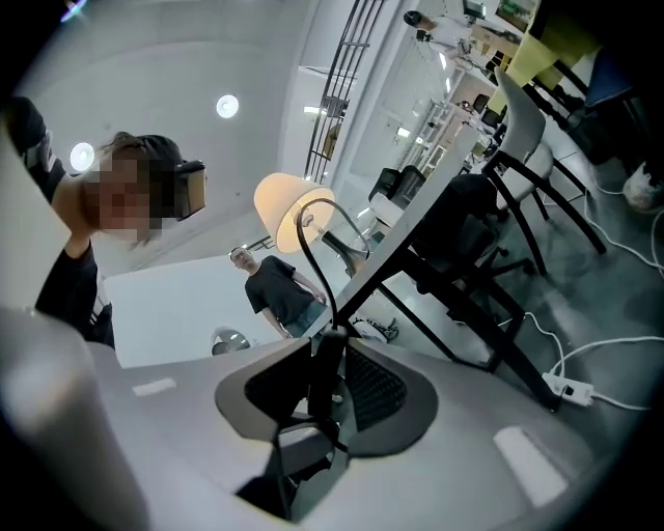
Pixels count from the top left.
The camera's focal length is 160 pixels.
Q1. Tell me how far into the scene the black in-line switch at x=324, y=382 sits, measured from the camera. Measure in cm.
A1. 9.6

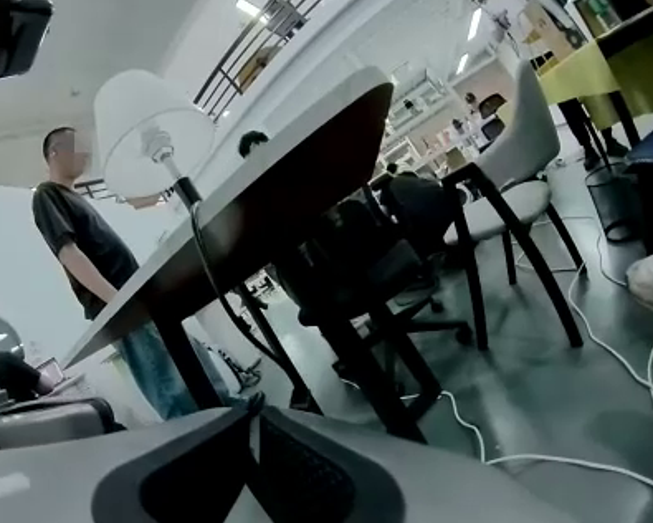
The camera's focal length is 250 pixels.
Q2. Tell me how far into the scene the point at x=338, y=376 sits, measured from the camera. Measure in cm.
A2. 127.8

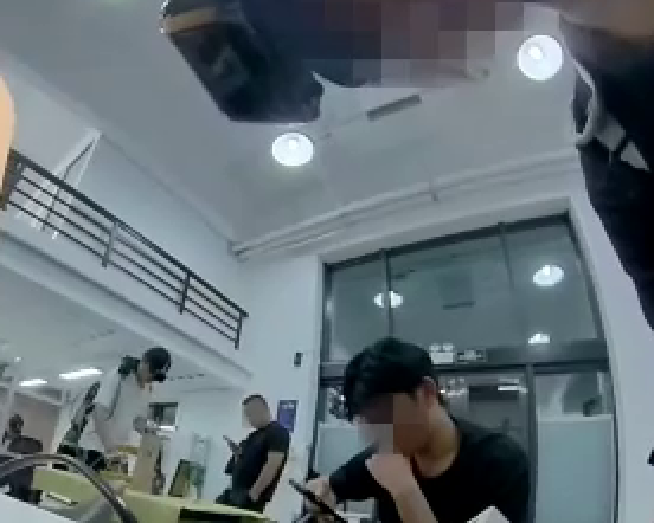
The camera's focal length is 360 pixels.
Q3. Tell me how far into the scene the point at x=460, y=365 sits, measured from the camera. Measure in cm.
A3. 428.1

